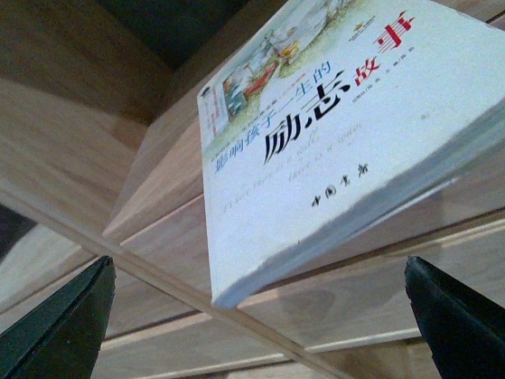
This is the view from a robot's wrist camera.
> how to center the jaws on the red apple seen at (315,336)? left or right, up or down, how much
I can't see the red apple here.
